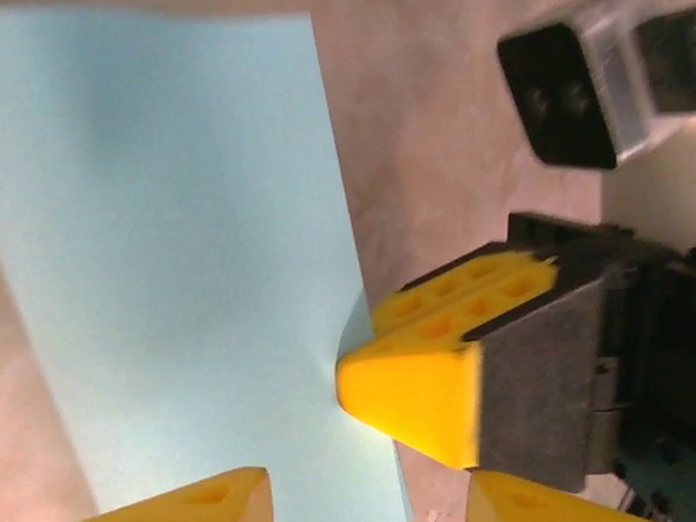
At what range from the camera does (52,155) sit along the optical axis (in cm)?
13.2

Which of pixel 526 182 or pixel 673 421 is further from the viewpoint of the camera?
pixel 526 182

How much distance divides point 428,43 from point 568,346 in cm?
15.2

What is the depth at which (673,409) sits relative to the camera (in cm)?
13.8

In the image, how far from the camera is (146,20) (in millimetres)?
149

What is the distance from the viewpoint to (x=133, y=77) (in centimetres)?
14.6

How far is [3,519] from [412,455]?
0.150 meters

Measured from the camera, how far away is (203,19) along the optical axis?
0.524 ft

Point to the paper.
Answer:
(160, 230)

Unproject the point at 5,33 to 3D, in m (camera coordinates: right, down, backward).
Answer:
(-0.074, -0.049, -0.126)

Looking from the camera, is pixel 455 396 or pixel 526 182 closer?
pixel 455 396

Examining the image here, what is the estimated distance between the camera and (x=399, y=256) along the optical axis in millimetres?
222

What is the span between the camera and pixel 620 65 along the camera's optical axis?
0.423 ft

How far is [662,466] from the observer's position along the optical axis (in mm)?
138

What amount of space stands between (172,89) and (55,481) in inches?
3.98

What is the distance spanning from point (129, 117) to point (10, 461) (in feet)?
0.280

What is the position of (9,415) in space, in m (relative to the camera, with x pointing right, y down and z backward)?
(-0.075, 0.034, -0.124)
